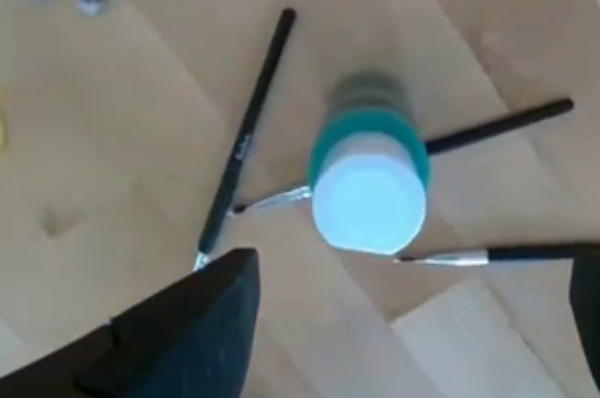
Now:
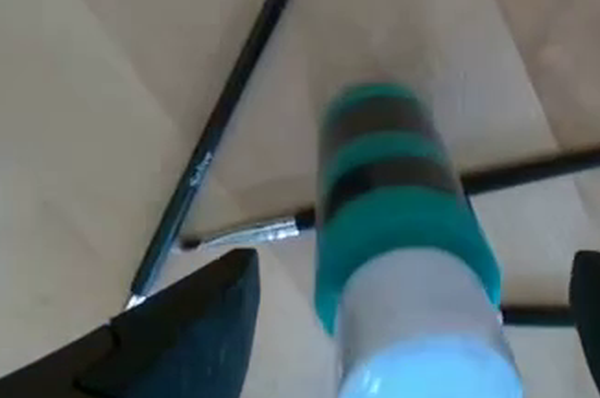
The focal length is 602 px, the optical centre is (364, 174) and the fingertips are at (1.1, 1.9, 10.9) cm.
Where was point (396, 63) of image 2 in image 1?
[378, 55]
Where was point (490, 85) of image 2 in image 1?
[446, 65]
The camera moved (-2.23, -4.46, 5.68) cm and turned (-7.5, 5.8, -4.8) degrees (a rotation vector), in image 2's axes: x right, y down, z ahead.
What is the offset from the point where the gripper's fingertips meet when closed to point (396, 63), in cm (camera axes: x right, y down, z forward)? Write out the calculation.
In image 1: (378, 55)
Lens distortion: small
With the camera's turn undone = (378, 55) rotated by (7.5, -5.8, 4.8) degrees = (330, -31)
Disparity in y = -31 − 63 = -94 px
Pixels from centre = -31 − 174 = -205 px
Depth = (focal length × move down − pixels from centre × move ahead) / disparity = (602 × (-4.46) − (-205) × 5.68) / (-94) = (-2684.92 − (-1164.4)) / (-94) = -1520.52 / (-94) = 16.2 cm
Right of the camera = (x − centre x) × depth / focal length = (396 − 364) × 16.2 / 602 = 0.9 cm
Down from the camera = (y − centre y) × depth / focal length = (63 − 174) × 16.2 / 602 = -3.0 cm
Offset = (right, down, depth) − fingertips = (0.9, -3.0, 16.2) − (1.1, 1.9, 10.9) = (-0.2, -4.9, 5.3) cm
Is that point where the fingertips would close? no
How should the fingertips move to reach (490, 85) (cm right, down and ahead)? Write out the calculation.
In image 1: (446, 65)
Lens distortion: small
With the camera's turn undone = (446, 65) rotated by (7.5, -5.8, 4.8) degrees = (399, -12)
Disparity in y = -12 − 85 = -97 px
Pixels from centre = -12 − 174 = -186 px
Depth = (focal length × move down − pixels from centre × move ahead) / disparity = (602 × (-4.46) − (-186) × 5.68) / (-97) = (-2684.92 − (-1056.48)) / (-97) = -1628.44 / (-97) = 16.8 cm
Right of the camera = (x − centre x) × depth / focal length = (490 − 364) × 16.8 / 602 = 3.5 cm
Down from the camera = (y − centre y) × depth / focal length = (85 − 174) × 16.8 / 602 = -2.5 cm
Offset = (right, down, depth) − fingertips = (3.5, -2.5, 16.8) − (1.1, 1.9, 10.9) = (2.4, -4.4, 5.9) cm
Is that point where the fingertips would close? no
